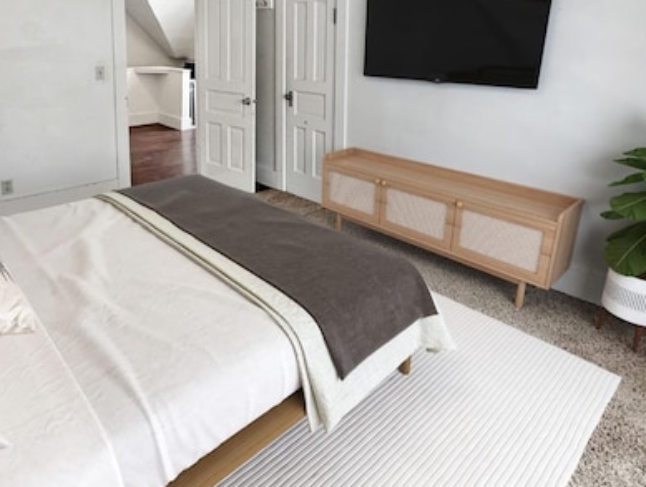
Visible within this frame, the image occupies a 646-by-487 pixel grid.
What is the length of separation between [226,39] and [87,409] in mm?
3978

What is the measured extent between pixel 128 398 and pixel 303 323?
56 cm

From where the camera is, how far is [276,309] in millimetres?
1639

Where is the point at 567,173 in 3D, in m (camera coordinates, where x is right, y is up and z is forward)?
(1.44, 0.42, 2.86)

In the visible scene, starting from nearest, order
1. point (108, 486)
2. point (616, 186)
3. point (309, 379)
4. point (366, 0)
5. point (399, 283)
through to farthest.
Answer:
point (108, 486), point (309, 379), point (399, 283), point (616, 186), point (366, 0)

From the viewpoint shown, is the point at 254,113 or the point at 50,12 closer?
the point at 50,12

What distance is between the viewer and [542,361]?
2.45 metres

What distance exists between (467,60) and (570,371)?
6.26 ft

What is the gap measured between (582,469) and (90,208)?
2405 millimetres

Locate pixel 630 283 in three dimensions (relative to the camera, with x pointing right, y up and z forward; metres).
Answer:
(1.48, -0.18, 2.42)

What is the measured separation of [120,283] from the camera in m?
1.79

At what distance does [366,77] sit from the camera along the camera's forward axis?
3.70m

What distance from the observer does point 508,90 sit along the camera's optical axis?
117 inches

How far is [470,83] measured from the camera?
10.2 feet

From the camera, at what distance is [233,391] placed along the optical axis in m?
1.42

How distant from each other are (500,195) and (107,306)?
241cm

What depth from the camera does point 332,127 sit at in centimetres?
404

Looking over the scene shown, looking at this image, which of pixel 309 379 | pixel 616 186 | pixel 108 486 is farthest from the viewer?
pixel 616 186

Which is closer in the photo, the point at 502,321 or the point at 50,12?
the point at 502,321

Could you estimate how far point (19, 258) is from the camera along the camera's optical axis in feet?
6.43

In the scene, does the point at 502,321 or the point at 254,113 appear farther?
the point at 254,113

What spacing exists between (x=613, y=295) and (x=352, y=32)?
2555 mm

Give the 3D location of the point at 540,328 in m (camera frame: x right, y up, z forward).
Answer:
(1.18, -0.44, 2.74)
